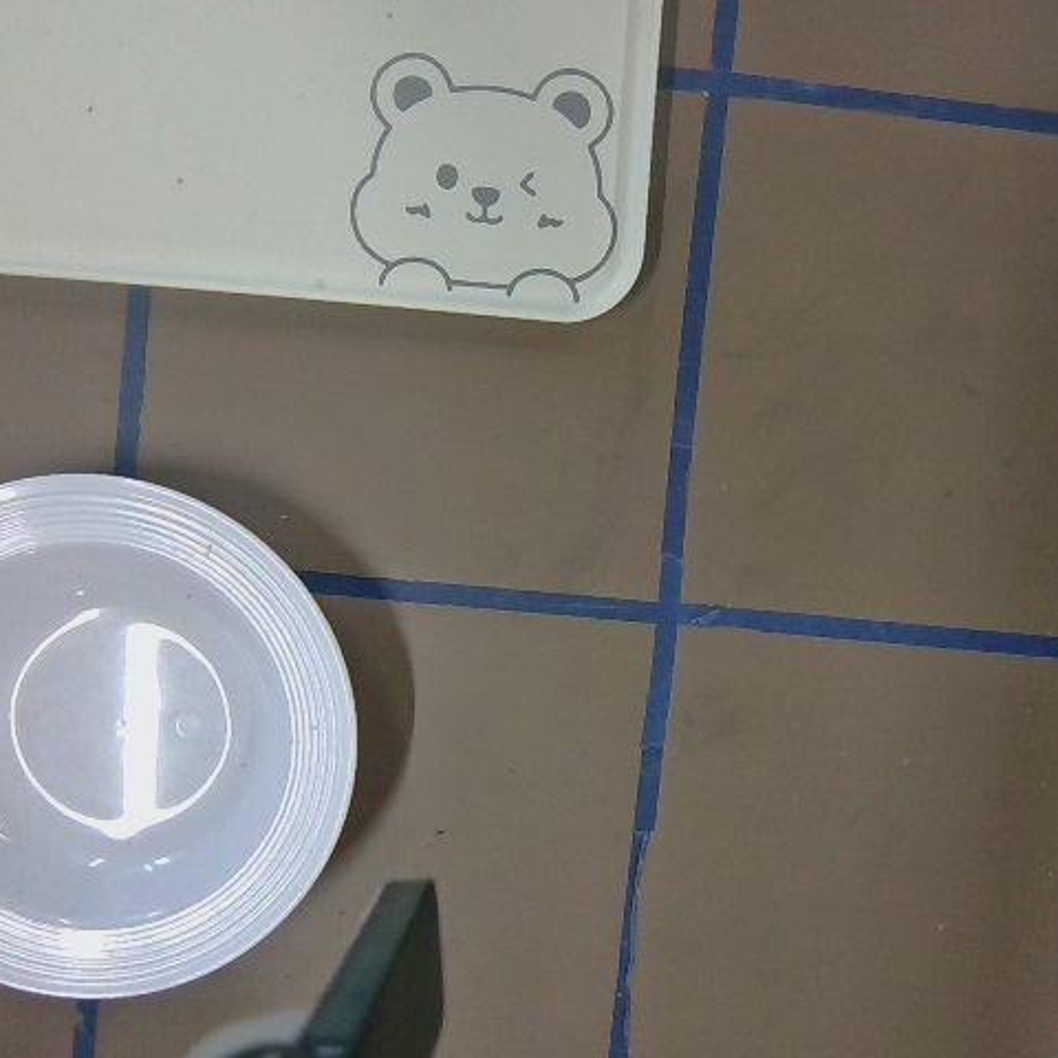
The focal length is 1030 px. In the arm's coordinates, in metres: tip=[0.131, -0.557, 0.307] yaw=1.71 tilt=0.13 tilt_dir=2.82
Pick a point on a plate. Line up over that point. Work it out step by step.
Plate: pixel (157, 737)
Where the gripper would land: (659, 660)
Gap right in the picture ≈ -0.225 m
Gap up in the picture ≈ -0.026 m
Picture right, in the arm's axes = (cos(yaw), sin(yaw)) = (cos(1.71), sin(1.71)) = (-0.139, 0.990)
Picture up, in the arm's axes = (-sin(yaw), cos(yaw)) = (-0.990, -0.139)
Move = gap right · picture right + gap up · picture up = -0.225 · (-0.139, 0.990) + (-0.026) · (-0.990, -0.139) = (0.057, -0.219) m
Goal = tip + move = (0.131, -0.557) + (0.057, -0.219) = (0.188, -0.776) m
Distance to move = √(0.057² + (-0.219)²) = 0.226 m
Already lined up (within 0.02 m)? 0.226 ≥ 0.02, so no
